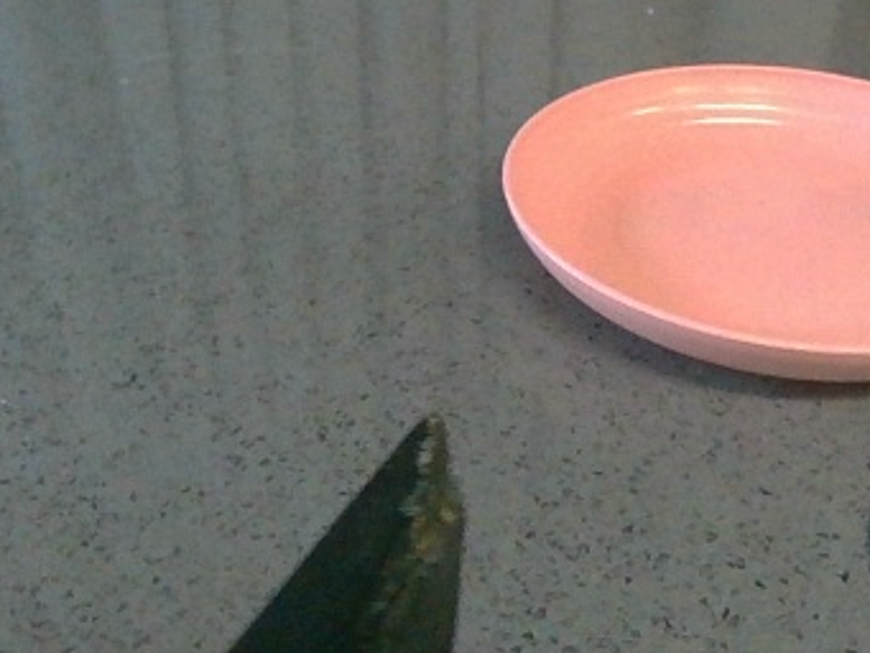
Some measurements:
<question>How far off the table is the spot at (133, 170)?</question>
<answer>Its height is 0.0 inches.</answer>
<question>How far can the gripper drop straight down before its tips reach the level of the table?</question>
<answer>The tips are 4.5 inches up.</answer>
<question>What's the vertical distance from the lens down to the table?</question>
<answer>It's 7.1 inches up.</answer>
